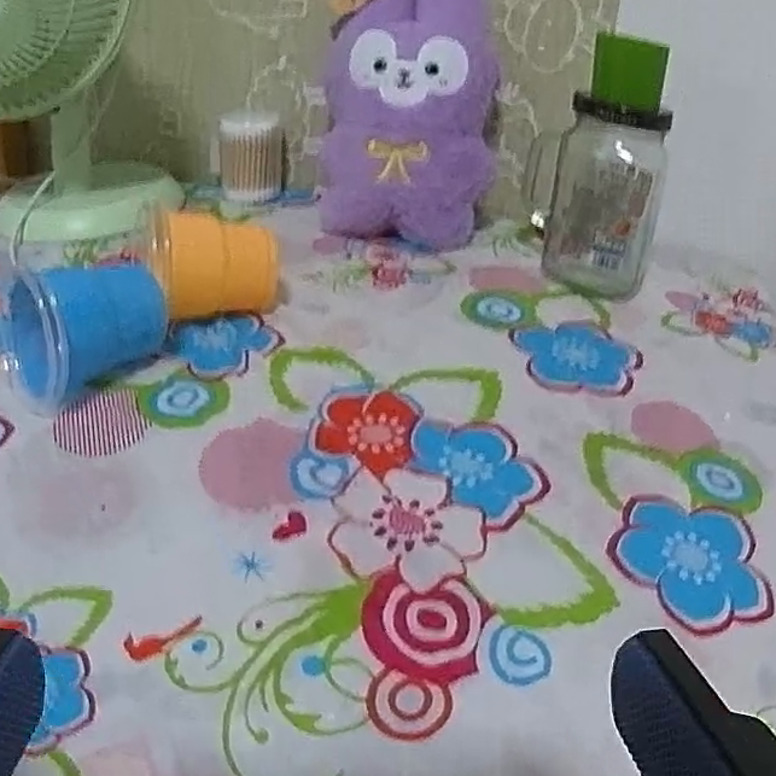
1. If I nudge the blue cup at pixel (x=80, y=327) away from the orange cup at pixel (x=214, y=267), which way does it travel in the photo, right or left?
left
2. If the image's left-right axis were kept as is, which side of the orange cup at pixel (x=214, y=267) would the blue cup at pixel (x=80, y=327) be on: left or right?
left
